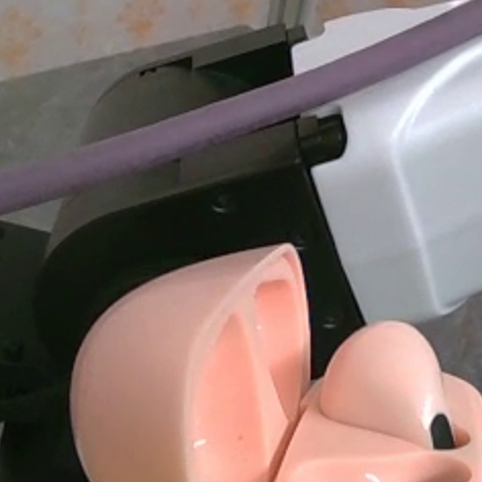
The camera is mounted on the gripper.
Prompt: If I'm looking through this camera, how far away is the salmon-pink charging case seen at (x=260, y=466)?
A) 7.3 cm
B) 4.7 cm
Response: A

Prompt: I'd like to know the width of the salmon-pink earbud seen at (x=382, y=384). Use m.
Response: 0.012 m

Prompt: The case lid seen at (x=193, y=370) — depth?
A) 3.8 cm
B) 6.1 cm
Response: B

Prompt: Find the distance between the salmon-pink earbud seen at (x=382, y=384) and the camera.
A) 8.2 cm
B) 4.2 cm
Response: A

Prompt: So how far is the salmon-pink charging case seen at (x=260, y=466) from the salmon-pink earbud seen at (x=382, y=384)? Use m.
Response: 0.016 m

